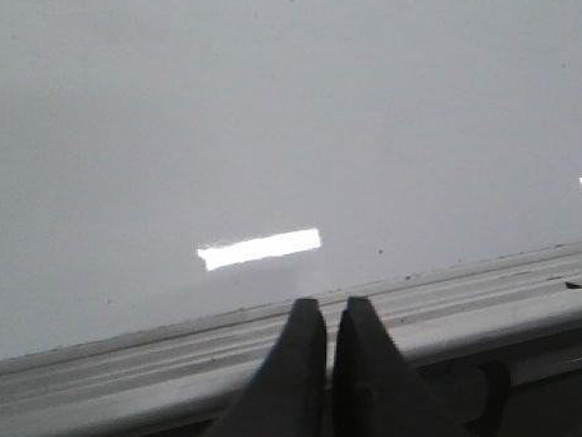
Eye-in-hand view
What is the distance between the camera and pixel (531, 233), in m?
Roughly 0.17 m from the viewpoint.
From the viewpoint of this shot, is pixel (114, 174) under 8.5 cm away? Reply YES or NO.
NO
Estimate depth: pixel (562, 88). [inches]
Looks like 7 in.
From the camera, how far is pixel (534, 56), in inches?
The camera is 7 in from pixel (534, 56).
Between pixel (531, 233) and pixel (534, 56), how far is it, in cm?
I'd say 5 cm.
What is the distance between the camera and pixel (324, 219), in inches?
It's roughly 6 in from the lens.
